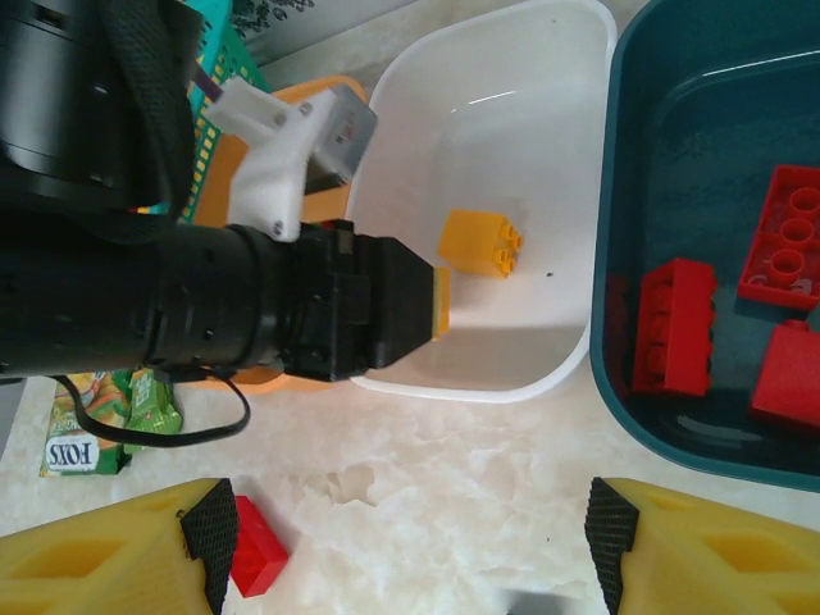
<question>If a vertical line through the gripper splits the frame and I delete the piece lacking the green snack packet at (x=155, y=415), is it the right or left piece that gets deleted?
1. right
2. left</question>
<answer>1.</answer>
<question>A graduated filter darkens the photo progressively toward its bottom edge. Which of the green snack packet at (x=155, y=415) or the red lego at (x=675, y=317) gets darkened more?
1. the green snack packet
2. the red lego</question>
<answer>1.</answer>
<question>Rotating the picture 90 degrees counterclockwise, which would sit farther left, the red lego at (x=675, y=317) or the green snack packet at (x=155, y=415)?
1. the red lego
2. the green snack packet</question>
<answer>1.</answer>
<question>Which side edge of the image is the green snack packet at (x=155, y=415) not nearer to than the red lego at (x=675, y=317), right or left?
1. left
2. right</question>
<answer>2.</answer>
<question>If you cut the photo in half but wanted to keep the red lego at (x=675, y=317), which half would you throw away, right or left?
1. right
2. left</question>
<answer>2.</answer>
